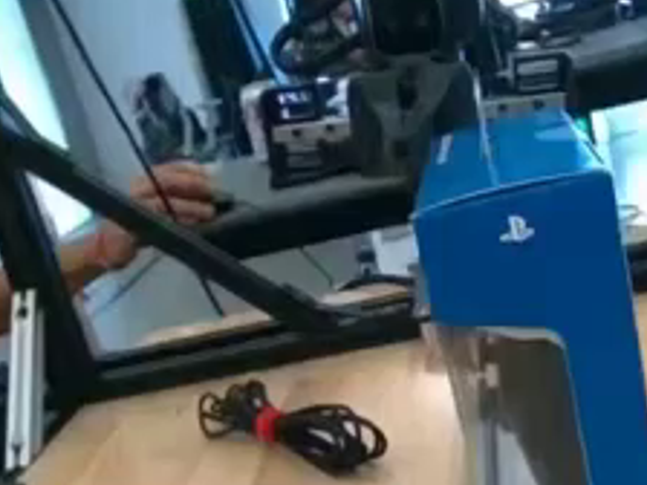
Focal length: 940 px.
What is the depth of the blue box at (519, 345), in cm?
32.2
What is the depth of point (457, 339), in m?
0.33
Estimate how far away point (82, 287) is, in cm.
82.4
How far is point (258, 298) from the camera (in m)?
0.76
